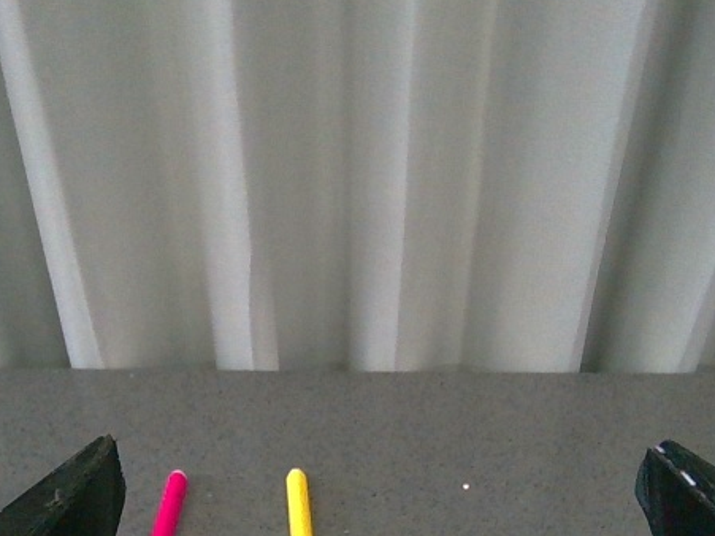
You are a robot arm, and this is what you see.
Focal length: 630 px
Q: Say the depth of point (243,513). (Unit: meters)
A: 0.464 m.
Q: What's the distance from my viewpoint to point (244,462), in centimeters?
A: 51.7 cm.
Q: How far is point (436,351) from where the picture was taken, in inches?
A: 26.8 in.
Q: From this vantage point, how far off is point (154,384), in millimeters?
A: 620 mm.
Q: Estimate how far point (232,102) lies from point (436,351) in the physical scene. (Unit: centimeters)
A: 33.2 cm.
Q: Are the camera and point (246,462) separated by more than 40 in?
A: No.
